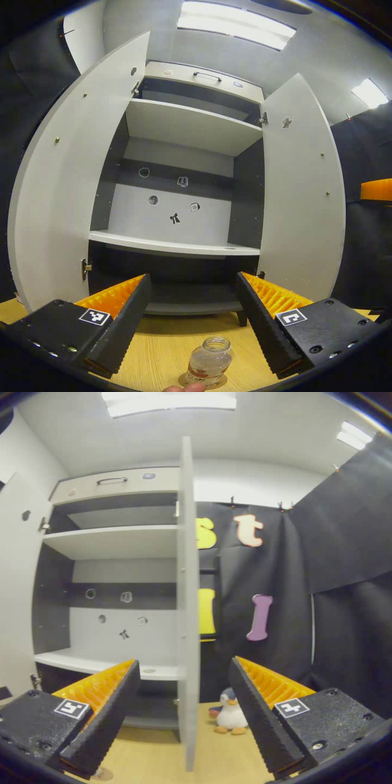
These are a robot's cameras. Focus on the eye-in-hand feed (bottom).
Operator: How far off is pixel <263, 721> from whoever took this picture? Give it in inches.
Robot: Pixel <263, 721> sits about 3 inches away.
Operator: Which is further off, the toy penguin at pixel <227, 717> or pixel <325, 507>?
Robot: Pixel <325, 507>, I'd say.
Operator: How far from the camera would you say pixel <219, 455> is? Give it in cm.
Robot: Pixel <219, 455> sits about 148 centimeters away.
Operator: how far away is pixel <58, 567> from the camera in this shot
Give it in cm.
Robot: Close to 58 centimeters.
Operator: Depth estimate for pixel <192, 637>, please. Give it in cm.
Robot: I'd say 21 centimeters.
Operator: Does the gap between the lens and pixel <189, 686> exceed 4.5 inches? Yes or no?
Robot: yes
